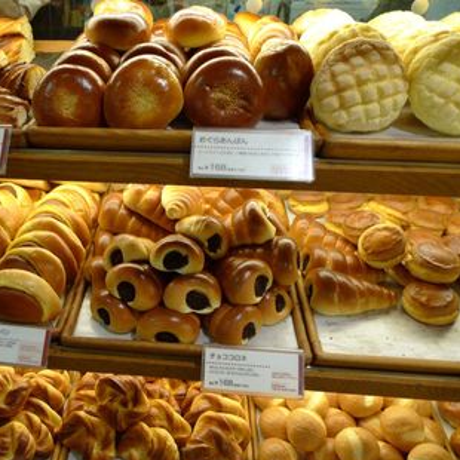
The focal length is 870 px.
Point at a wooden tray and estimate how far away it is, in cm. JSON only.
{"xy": [126, 345], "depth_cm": 106.3}
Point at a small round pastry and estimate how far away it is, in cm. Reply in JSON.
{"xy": [224, 94], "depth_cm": 92.9}
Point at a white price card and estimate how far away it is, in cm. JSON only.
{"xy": [253, 155], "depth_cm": 90.9}
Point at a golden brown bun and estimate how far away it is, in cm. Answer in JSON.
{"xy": [143, 94], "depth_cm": 93.1}
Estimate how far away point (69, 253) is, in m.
1.138
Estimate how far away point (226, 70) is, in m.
0.927
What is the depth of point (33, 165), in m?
0.967
